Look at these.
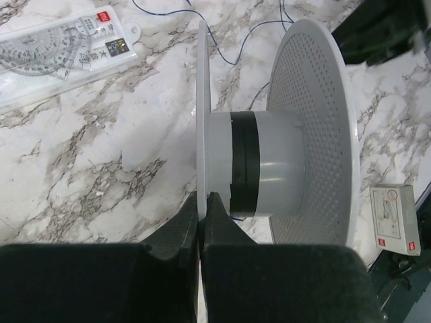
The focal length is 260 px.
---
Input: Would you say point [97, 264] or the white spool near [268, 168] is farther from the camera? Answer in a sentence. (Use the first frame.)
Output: Depth comparison of point [97, 264] and the white spool near [268, 168]: the farther is the white spool near [268, 168].
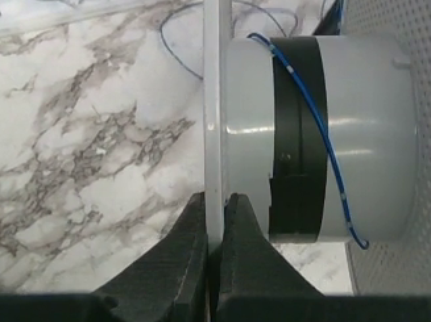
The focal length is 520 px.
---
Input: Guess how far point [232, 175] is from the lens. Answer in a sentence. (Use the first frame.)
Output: The z-distance from the camera to point [232, 175] is 16.1 centimetres.
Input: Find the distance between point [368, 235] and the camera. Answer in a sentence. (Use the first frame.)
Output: The camera sees point [368, 235] at a depth of 46.9 centimetres.
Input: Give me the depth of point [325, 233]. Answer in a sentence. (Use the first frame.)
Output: Relative to the camera, point [325, 233] sits at a depth of 13.2 centimetres.
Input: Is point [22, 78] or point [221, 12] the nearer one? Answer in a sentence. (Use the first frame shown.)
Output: Comparing how far point [22, 78] and point [221, 12] are from the camera, the nearer is point [22, 78].
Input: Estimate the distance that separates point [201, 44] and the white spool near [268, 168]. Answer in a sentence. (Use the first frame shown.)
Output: Taking depth into account, point [201, 44] and the white spool near [268, 168] are 7.9 centimetres apart.
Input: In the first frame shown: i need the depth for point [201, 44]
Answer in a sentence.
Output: From the lens, point [201, 44] is about 12.6 centimetres away.
